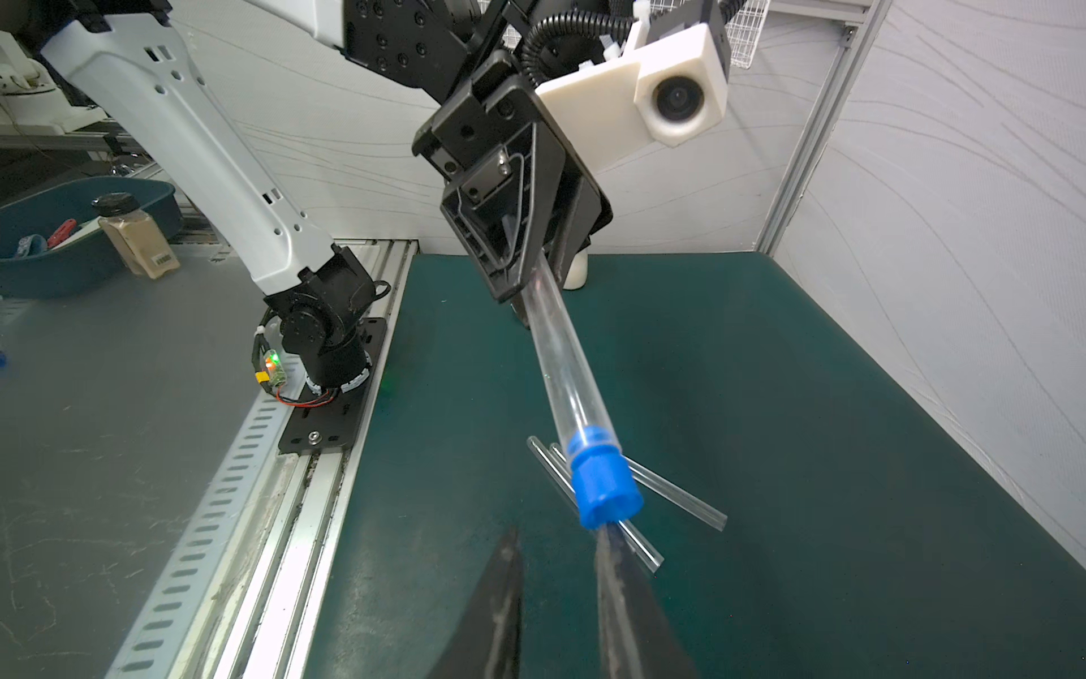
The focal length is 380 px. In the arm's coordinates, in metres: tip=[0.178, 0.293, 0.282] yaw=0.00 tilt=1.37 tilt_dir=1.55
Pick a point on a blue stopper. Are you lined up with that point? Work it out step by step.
Blue stopper: at (606, 487)
Spot straight below the gripper: below the picture
Error right in the picture ≈ 0.008 m
Error up in the picture ≈ 0.006 m
Picture right, in the arm's axes = (cos(yaw), sin(yaw)) = (cos(0.00), sin(0.00)) = (1.000, 0.000)
Picture up, in the arm's axes = (-sin(yaw), cos(yaw)) = (0.000, 1.000)
Move = error right × picture right + error up × picture up = 0.008 × (1.000, 0.000) + 0.006 × (0.000, 1.000) = (0.008, 0.006) m
Goal = tip + move = (0.178, 0.293) + (0.008, 0.006) = (0.186, 0.299) m
Length of the move = √(0.008² + 0.006²) = 0.010 m
Lined up (within 0.02 m)? 0.010 < 0.02, so yes
